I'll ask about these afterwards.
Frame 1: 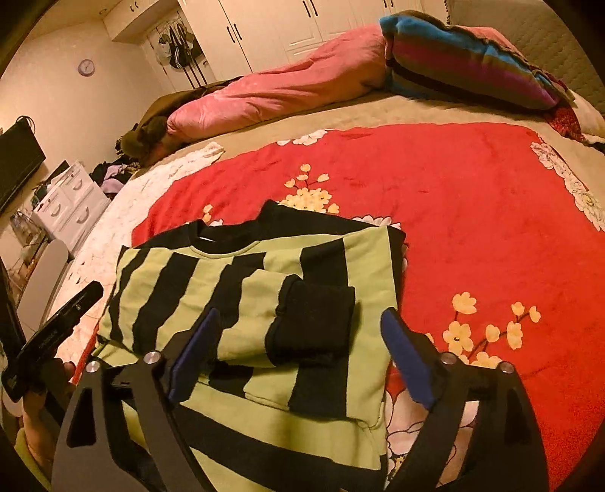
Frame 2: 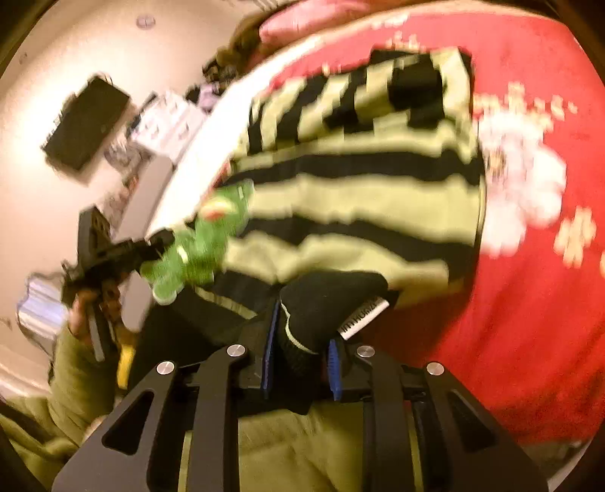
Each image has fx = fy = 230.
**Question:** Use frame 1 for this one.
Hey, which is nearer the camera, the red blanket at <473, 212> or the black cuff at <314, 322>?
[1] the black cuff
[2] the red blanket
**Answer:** [1] the black cuff

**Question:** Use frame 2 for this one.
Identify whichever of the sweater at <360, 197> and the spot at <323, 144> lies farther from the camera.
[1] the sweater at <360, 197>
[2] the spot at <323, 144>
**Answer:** [2] the spot at <323, 144>

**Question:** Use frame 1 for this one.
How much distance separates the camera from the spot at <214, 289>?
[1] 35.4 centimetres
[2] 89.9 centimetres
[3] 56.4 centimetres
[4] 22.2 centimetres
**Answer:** [4] 22.2 centimetres

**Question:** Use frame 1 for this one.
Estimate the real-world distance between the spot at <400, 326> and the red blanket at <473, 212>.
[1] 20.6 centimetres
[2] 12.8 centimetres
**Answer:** [1] 20.6 centimetres

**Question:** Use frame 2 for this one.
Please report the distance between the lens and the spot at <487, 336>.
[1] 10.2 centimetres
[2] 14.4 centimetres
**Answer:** [1] 10.2 centimetres

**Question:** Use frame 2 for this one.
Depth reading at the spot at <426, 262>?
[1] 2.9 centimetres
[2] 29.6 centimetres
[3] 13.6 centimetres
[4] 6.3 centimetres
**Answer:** [3] 13.6 centimetres

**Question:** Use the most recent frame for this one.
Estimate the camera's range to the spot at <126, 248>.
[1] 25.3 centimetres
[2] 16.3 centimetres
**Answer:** [1] 25.3 centimetres

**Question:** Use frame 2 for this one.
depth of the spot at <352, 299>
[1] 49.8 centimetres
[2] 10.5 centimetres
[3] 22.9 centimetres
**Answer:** [2] 10.5 centimetres

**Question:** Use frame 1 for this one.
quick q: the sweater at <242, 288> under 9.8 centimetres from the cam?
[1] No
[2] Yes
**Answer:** [1] No

